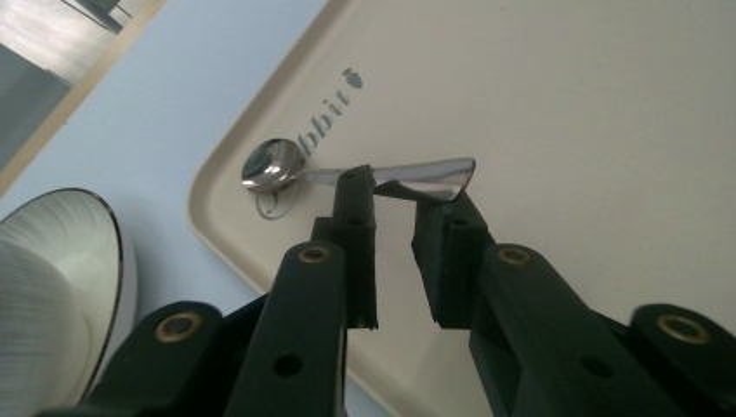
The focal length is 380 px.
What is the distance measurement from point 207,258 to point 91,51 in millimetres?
2504

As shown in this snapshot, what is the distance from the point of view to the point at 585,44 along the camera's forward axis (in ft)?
0.577

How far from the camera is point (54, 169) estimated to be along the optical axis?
32.3cm

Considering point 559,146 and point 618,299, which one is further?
point 559,146

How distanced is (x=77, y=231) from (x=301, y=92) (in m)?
0.179

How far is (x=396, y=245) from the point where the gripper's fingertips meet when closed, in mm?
68

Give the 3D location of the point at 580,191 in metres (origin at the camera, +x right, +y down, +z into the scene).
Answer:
(0.085, -0.007, 0.151)

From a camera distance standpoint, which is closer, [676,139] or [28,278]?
[676,139]

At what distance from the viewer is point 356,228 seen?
0.086m

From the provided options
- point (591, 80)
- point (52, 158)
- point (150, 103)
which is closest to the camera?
point (591, 80)

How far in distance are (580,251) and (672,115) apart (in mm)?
68

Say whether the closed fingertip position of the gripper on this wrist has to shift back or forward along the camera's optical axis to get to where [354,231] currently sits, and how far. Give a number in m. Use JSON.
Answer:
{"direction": "back", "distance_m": 0.022}

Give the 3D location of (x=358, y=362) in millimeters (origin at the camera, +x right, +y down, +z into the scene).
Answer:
(-4, 63, 155)

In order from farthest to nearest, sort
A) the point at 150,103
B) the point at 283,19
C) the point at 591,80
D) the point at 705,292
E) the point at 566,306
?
1. the point at 150,103
2. the point at 283,19
3. the point at 591,80
4. the point at 705,292
5. the point at 566,306

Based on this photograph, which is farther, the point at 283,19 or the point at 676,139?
the point at 283,19

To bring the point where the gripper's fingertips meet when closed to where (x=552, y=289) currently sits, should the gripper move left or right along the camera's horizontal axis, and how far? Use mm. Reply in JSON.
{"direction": "right", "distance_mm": 29}

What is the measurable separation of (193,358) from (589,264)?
0.137 meters

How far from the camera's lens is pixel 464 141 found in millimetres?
180

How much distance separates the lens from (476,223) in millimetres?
87

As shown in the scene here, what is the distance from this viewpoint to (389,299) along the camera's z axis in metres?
0.163

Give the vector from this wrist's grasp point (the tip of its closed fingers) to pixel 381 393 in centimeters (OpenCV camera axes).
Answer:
(0.0, 7.4, 3.3)

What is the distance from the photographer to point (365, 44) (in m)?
0.232

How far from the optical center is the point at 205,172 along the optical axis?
0.741ft

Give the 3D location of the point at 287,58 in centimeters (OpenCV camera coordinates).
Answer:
(-5.1, -9.6, 23.9)

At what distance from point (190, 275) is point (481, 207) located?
164 mm

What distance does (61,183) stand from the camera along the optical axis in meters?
0.309
